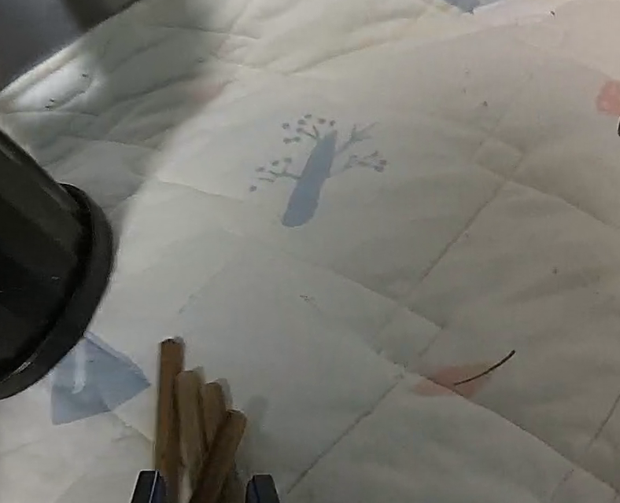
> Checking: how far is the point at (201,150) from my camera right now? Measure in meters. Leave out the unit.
0.217
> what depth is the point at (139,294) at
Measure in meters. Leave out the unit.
0.181
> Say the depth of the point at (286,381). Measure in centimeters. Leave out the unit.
14.6
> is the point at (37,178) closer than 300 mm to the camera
yes
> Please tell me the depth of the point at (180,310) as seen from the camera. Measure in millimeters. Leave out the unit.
171
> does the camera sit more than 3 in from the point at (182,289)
yes
